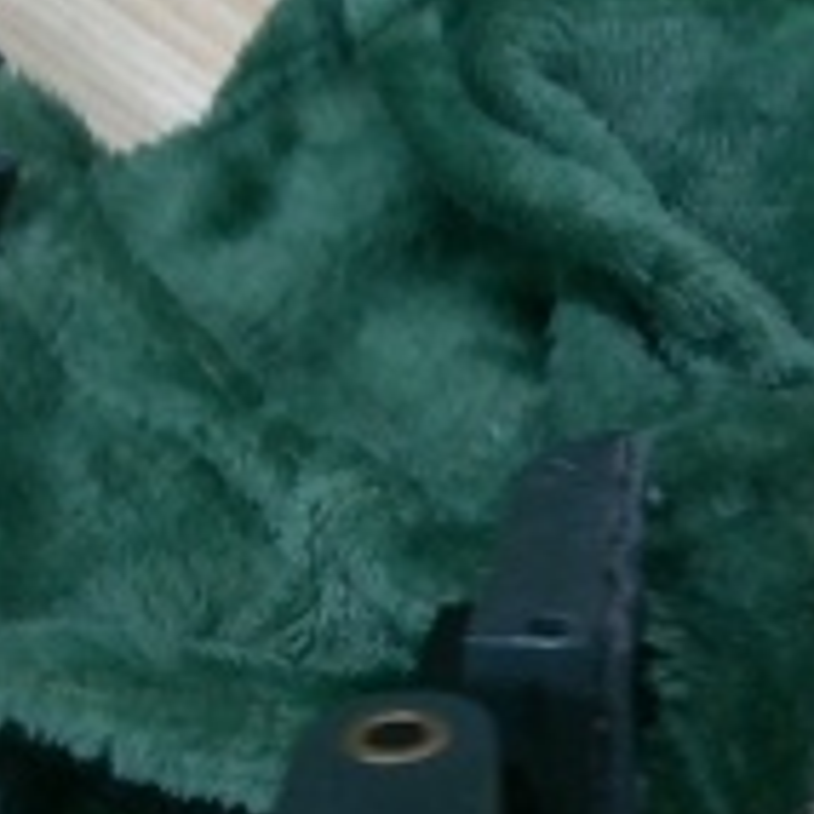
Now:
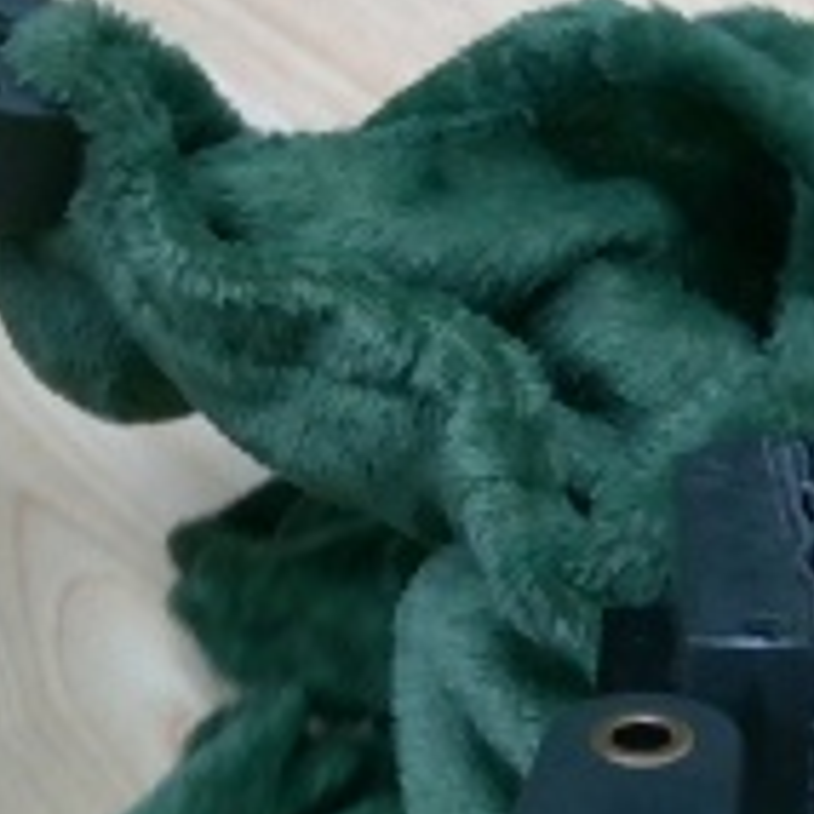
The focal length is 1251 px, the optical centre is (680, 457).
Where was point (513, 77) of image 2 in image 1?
moved
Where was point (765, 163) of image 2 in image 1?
moved
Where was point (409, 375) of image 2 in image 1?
moved
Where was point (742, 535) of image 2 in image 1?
on the gripper
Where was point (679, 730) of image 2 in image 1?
on the gripper
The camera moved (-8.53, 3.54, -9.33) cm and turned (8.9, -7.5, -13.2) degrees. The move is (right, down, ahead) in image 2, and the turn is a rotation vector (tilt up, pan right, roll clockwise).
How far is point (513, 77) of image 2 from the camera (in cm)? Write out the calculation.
Same point in image 1: it moved, so can't triangulate
Estimated depth: about 14.4 cm
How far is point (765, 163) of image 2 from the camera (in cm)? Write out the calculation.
Same point in image 1: it moved, so can't triangulate
Estimated depth: about 13.9 cm
